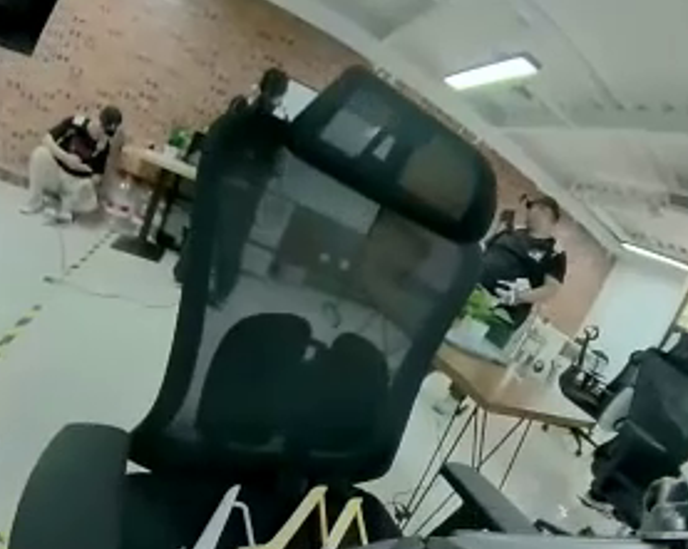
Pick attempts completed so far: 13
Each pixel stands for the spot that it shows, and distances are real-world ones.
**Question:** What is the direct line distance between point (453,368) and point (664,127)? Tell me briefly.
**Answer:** ~318 centimetres

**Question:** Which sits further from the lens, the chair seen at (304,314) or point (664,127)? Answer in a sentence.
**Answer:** I'd go with point (664,127).

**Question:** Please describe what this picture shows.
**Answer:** The picture shows a tilted view of an office-like room with a black mesh-backed chair in the foreground, tables with green plants, and several people in dark tops near a brick-patterned wall.

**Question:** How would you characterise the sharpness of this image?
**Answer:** Somewhat blurry and low in detail.

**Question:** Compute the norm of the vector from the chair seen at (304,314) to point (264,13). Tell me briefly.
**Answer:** Roughly 403 centimetres.

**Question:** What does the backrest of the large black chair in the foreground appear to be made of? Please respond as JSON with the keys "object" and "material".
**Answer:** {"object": "chair backrest", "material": "mesh"}

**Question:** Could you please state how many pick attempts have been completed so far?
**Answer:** A total of 13 pick attempts have been completed so far.

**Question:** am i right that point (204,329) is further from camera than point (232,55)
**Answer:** Nope.

